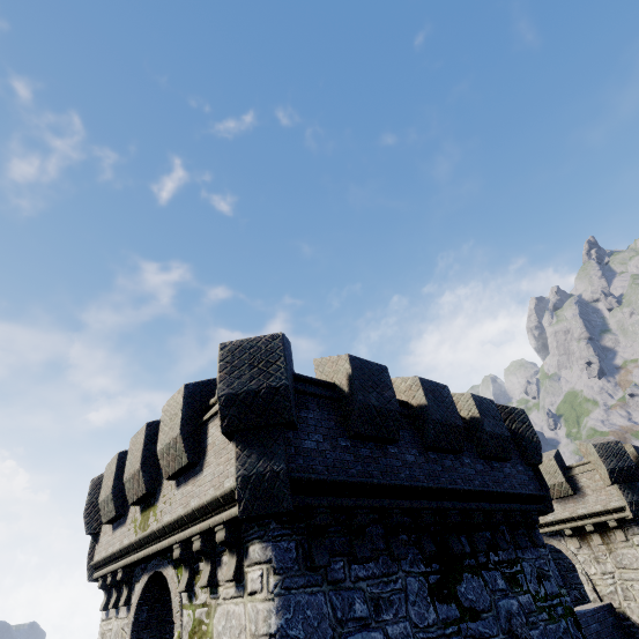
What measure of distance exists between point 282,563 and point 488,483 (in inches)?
262

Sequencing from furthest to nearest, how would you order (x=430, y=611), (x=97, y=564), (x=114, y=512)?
(x=97, y=564) > (x=114, y=512) > (x=430, y=611)

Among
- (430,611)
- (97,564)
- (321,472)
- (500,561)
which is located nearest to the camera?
(321,472)

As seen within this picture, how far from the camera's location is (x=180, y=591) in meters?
7.45

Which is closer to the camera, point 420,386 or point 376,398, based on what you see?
point 376,398

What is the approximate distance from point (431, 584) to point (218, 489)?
15.8 ft

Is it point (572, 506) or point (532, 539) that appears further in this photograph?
point (572, 506)

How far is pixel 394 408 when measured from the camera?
8.53 m

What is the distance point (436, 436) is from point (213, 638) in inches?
240

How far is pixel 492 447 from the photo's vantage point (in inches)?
424

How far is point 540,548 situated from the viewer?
36.3 feet

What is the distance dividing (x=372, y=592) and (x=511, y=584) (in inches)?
188

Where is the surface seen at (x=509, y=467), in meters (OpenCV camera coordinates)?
(5.65, 4.54, 11.49)

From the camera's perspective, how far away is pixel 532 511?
11138mm

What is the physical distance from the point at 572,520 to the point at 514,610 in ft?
43.7

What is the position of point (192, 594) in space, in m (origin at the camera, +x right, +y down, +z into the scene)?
(-2.59, 5.63, 7.42)

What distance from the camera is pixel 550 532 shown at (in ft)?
64.7

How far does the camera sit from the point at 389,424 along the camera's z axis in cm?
832

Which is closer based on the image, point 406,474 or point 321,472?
point 321,472

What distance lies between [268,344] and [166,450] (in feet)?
12.0

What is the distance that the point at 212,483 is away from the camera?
7126 millimetres

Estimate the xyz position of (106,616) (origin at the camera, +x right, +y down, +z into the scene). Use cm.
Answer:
(-635, 894, 1080)

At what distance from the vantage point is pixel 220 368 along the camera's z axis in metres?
7.13
